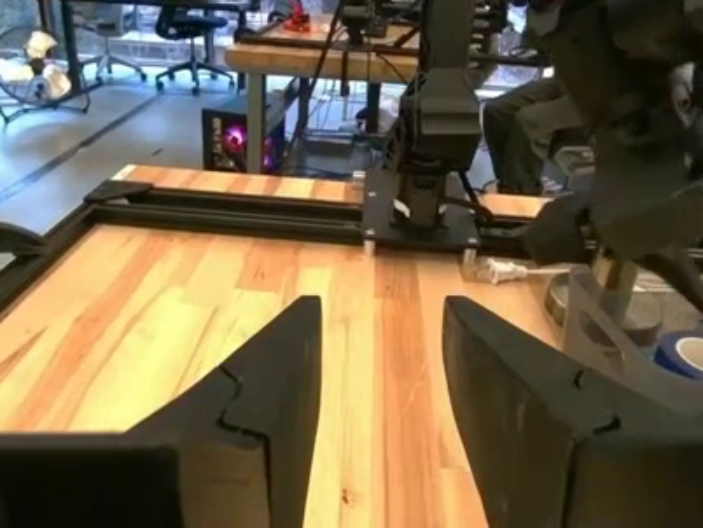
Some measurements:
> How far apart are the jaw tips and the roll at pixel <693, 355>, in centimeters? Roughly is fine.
36 cm.
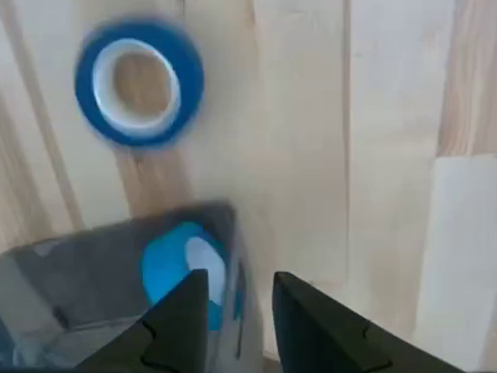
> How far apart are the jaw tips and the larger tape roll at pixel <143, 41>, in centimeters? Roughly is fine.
14 cm.
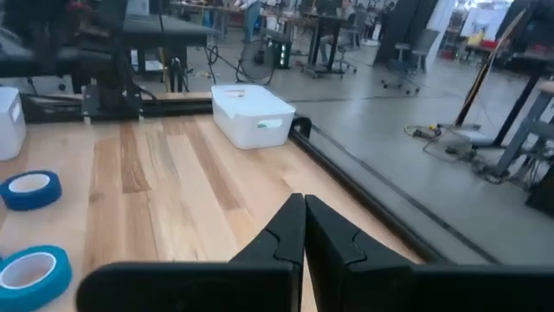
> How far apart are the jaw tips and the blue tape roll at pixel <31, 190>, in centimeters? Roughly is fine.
43 cm.
